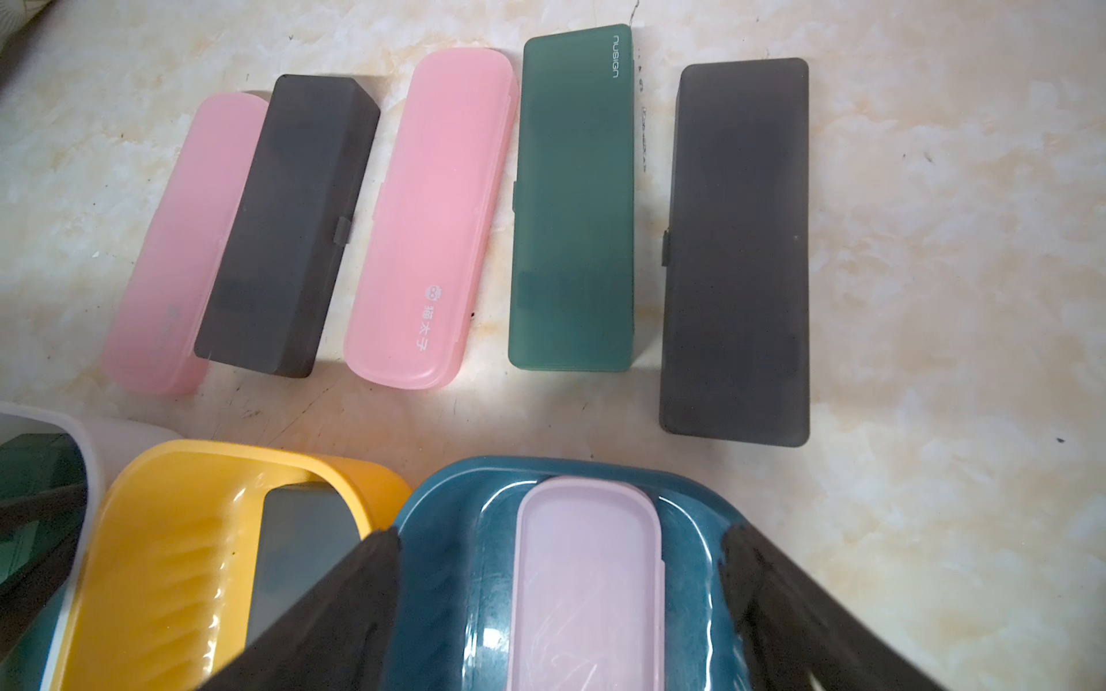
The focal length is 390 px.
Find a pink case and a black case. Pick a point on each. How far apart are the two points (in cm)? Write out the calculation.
Pink case: at (435, 205), depth ~ 25.7 cm
Black case: at (290, 231), depth ~ 26.8 cm
Offset across the image ~ 10.5 cm
Depth offset = 26.8 - 25.7 = 1.1 cm
Straight-line distance = sqrt(offset across the image**2 + depth offset**2) = sqrt(10.5**2 + 1.1**2) = 10.6 cm
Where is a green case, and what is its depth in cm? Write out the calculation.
Position in the image: (574, 188)
Edges: (570, 370), (577, 31)
Size in the image = sqrt((577 - 570)**2 + (370 - 31)**2) = 339 px
True size ~ 20.4 cm
Distance from the camera = focal length * true size / size in the image = 390 * 20.4 / 339 = 23.5 cm
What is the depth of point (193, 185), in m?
0.31
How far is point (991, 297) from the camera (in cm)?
20.3
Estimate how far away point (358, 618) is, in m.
0.08
